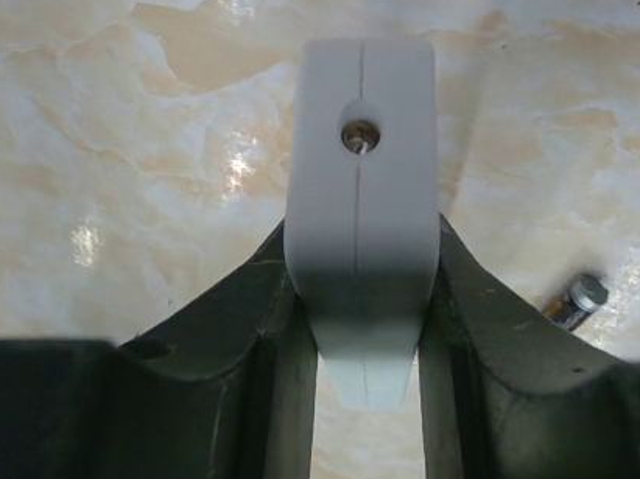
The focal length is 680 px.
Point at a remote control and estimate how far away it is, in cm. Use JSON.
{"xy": [365, 178], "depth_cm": 9.0}
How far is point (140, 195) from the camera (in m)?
0.229
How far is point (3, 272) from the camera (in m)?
0.279
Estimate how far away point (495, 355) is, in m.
0.081
